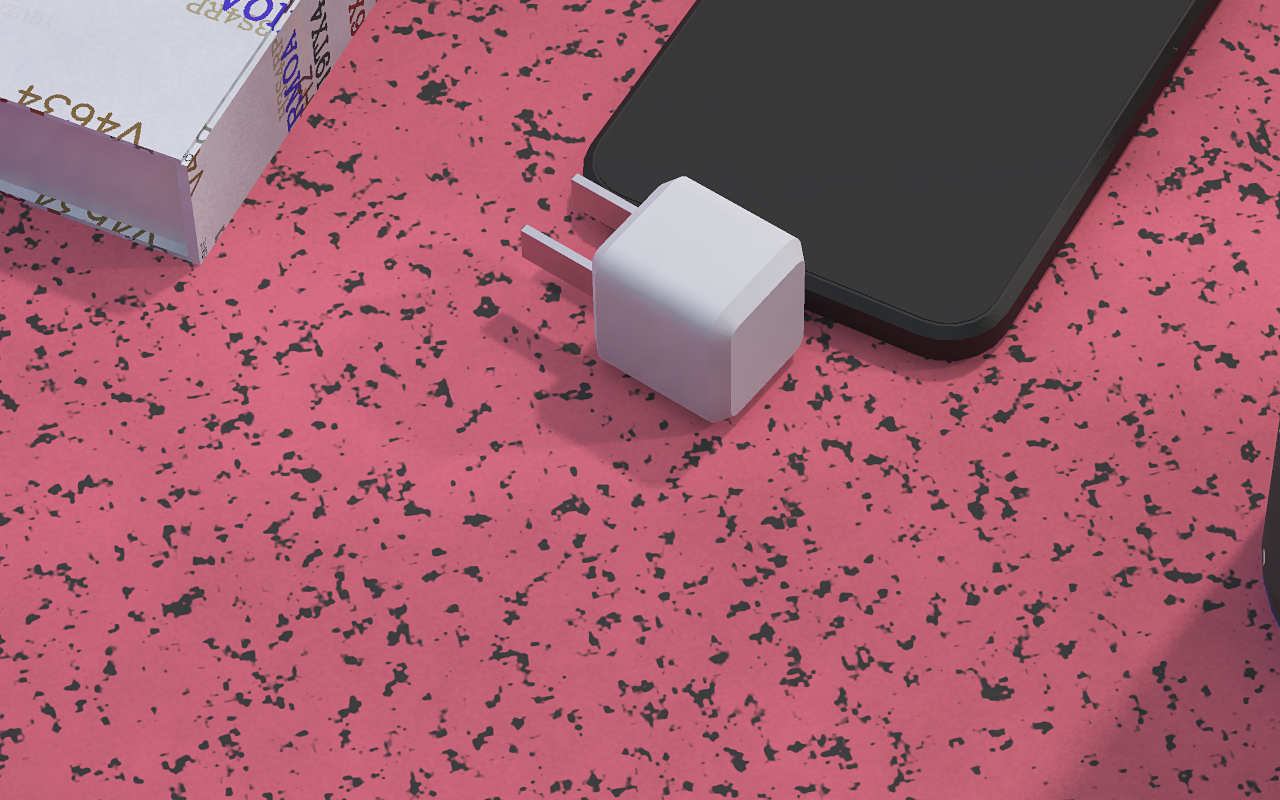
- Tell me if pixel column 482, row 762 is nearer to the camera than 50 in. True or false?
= true
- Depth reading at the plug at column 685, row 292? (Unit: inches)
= 28.2
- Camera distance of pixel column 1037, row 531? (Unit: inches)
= 28.3
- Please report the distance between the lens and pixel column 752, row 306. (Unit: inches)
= 28.2
